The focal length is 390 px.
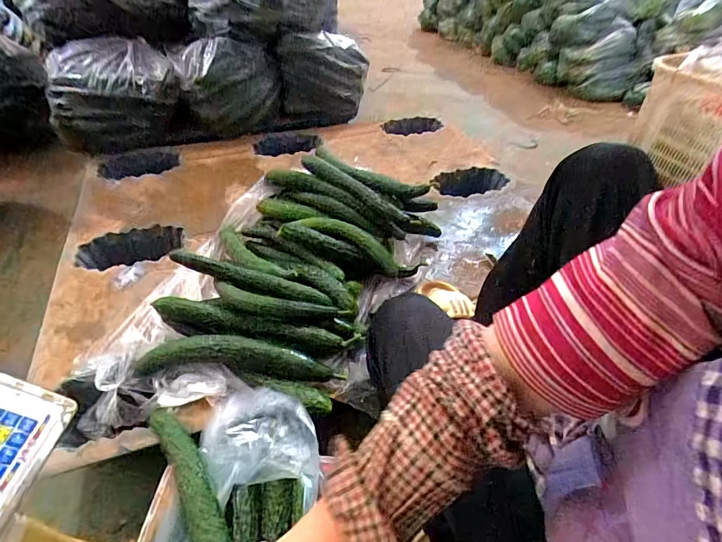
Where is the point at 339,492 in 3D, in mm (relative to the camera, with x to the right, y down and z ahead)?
(-15, 151, 265)

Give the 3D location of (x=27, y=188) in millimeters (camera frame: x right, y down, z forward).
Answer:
(-1102, -273, 1282)

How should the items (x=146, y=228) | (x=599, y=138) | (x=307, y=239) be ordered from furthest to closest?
(x=599, y=138), (x=146, y=228), (x=307, y=239)

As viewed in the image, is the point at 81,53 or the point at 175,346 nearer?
the point at 175,346

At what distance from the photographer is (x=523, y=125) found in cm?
175.3

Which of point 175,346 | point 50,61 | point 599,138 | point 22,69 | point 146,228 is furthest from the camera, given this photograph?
point 599,138

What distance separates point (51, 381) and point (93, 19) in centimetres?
111.7

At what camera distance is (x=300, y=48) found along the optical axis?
4.266ft

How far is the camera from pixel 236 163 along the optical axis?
1.283m

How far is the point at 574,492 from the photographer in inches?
11.64

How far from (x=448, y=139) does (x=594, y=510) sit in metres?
1.339

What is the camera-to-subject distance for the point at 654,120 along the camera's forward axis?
4.173 ft

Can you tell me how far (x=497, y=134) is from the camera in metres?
1.667

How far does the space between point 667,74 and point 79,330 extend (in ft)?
5.741

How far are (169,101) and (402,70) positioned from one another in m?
1.315

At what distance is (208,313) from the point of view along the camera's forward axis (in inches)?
28.13

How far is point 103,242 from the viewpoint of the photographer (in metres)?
0.979

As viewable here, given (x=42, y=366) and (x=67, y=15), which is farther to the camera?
(x=67, y=15)

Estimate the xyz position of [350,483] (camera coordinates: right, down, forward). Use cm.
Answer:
(-0.7, 14.7, 26.8)

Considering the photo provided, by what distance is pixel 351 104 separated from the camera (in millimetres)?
1521

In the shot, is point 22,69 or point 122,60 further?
point 22,69

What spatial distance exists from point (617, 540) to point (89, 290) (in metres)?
0.964

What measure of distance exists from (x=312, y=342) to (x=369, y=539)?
0.454m
